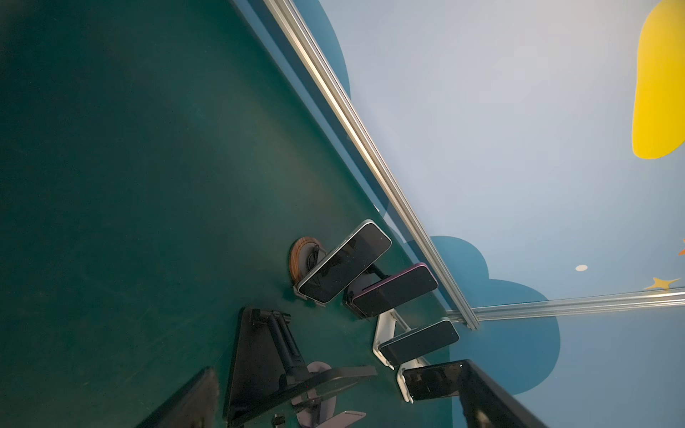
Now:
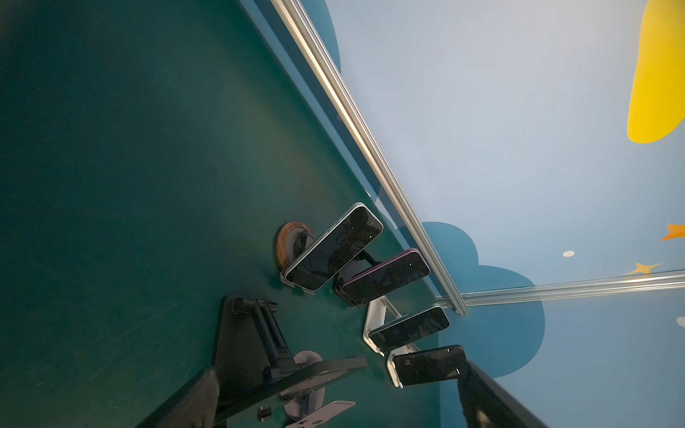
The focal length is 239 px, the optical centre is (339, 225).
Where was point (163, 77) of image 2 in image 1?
[193, 110]
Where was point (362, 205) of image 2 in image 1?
[371, 222]
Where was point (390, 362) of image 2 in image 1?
[400, 376]
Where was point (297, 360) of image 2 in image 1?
[309, 369]
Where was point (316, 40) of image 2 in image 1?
[328, 70]
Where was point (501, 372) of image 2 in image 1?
[516, 389]
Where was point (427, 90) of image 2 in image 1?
[432, 112]
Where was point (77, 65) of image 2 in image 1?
[124, 103]
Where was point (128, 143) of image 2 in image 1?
[163, 169]
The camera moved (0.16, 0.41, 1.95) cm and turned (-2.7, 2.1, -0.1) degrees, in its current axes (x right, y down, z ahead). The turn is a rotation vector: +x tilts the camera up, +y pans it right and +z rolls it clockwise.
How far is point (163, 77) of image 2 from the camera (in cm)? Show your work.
Match in image 1: (193, 110)
Lens distortion: small, but non-square pixels can throw off triangulation
Estimated depth ~ 26.3 cm
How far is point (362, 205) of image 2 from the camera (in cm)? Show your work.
Match in image 1: (371, 222)
Lens distortion: small
Without the rotation = (371, 222) rotated by (2.7, -2.1, 0.1) degrees = (362, 211)
Parallax in y = 211 - 205 = 6 px, too small to triangulate
Estimated depth ~ 29.5 cm
